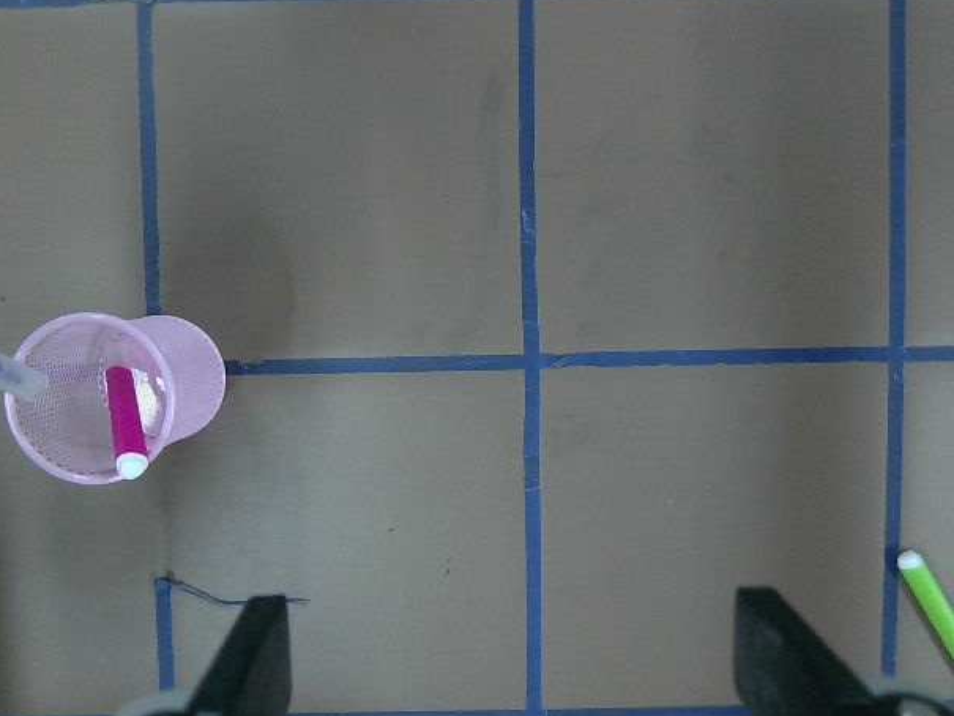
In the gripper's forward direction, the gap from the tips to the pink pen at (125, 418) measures 23.8 cm.
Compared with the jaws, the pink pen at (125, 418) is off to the left.
